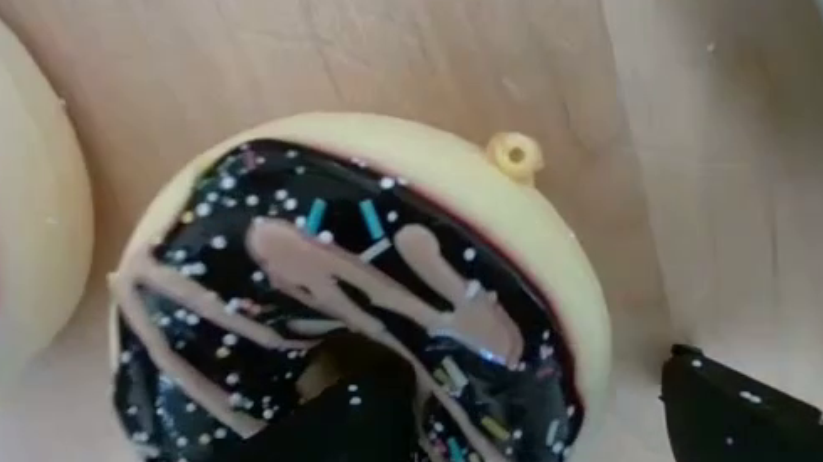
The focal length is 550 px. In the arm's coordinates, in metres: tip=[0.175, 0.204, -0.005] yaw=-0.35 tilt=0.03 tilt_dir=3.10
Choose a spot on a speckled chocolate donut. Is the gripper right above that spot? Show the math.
Speckled chocolate donut: at (308, 252)
Where the gripper would land: (536, 363)
Offset right in the picture ≈ -0.035 m
Offset up in the picture ≈ 0.031 m
Picture right, in the arm's axes = (cos(yaw), sin(yaw)) = (cos(-0.35), sin(-0.35)) = (0.939, -0.343)
Picture up, in the arm's axes = (-sin(yaw), cos(yaw)) = (0.343, 0.939)
Move = offset right × picture right + offset up × picture up = -0.035 × (0.939, -0.343) + 0.031 × (0.343, 0.939) = (-0.022, 0.041) m
Target = tip + move = (0.175, 0.204) + (-0.022, 0.041) = (0.153, 0.245) m
Distance to move = √((-0.022)² + 0.041²) = 0.047 m
Lined up (within 0.02 m)? 0.047 ≥ 0.02, so no
